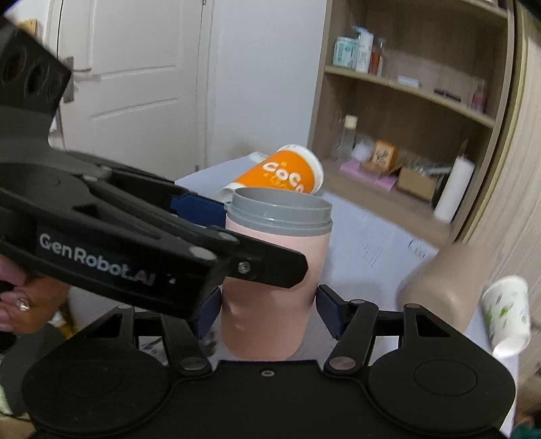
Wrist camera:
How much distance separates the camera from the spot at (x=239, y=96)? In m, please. 1.172 metres
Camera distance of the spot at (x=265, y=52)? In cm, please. 95.7 centimetres
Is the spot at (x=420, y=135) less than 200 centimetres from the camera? yes
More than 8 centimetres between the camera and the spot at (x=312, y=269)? yes
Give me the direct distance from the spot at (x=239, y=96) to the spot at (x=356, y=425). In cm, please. 137.6 centimetres
